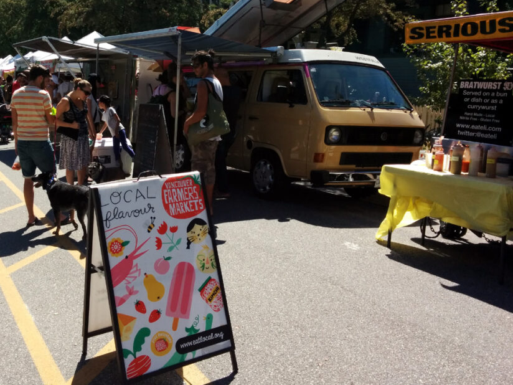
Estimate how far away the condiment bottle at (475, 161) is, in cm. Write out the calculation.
Edge pixels: (477, 143), (476, 175)
Real span ≈ 32.6 cm
Apparent span = √((477 − 476)² + (175 − 143)²) = 32 px
Focal length ≈ 550 px
Depth = focal length × real span / apparent span = 550 × 32.6 / 32 = 560.3 cm
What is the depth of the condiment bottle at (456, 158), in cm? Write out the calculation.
Edge pixels: (458, 141), (453, 174)
Real span ≈ 33.7 cm
Apparent span = √((458 − 453)² + (174 − 141)²) = 33 px
Depth = focal length × real span / apparent span = 550 × 33.7 / 33 = 561.7 cm
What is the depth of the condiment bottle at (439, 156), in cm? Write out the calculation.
Edge pixels: (439, 144), (437, 171)
Real span ≈ 29.1 cm
Apparent span = √((439 − 437)² + (171 − 144)²) = 27 px
Depth = focal length × real span / apparent span = 550 × 29.1 / 27 = 592.8 cm
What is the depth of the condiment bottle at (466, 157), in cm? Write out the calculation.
Edge pixels: (467, 144), (465, 173)
Real span ≈ 29.7 cm
Apparent span = √((467 − 465)² + (173 − 144)²) = 29 px
Depth = focal length × real span / apparent span = 550 × 29.7 / 29 = 563.3 cm
